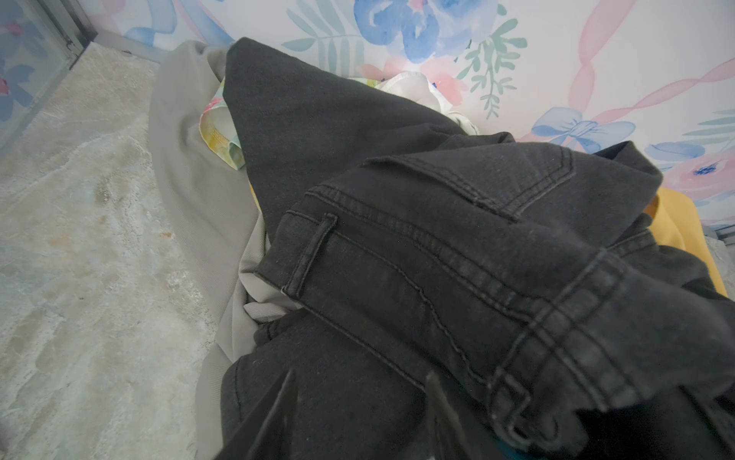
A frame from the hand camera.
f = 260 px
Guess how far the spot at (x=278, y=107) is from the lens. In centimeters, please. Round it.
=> Somewhere near 23 cm.
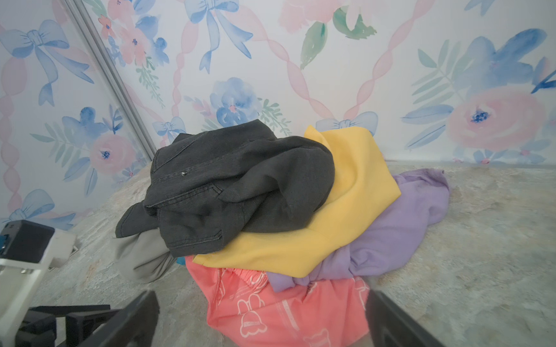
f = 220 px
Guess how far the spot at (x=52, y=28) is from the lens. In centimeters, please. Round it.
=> Somewhere near 52 cm.
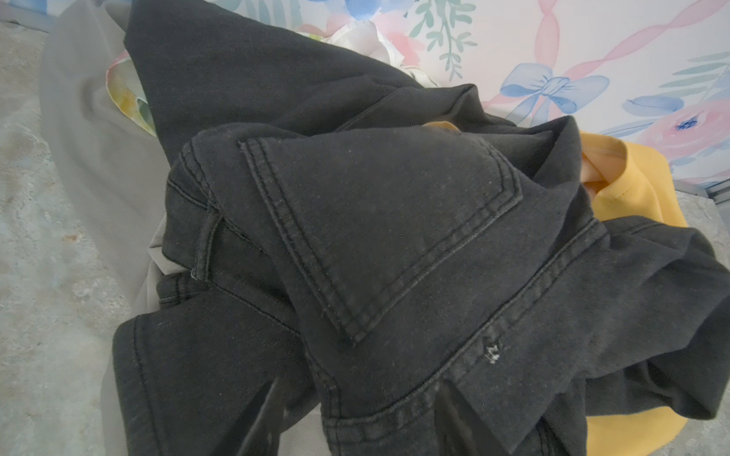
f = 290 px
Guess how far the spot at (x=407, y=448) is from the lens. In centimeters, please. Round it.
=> Somewhere near 13 cm.
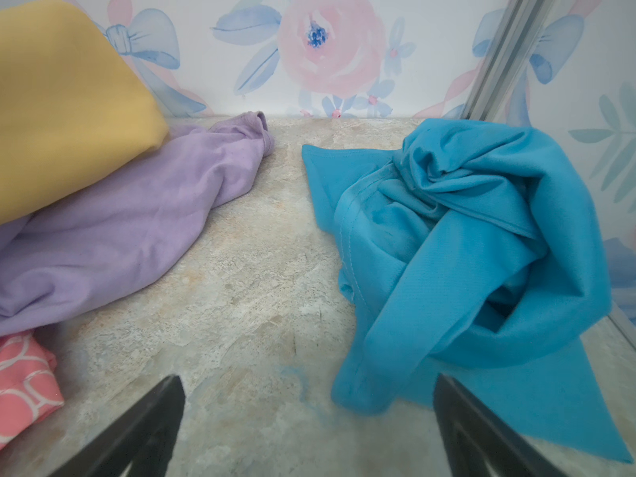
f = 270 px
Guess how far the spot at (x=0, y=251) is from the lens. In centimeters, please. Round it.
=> Somewhere near 16 cm.
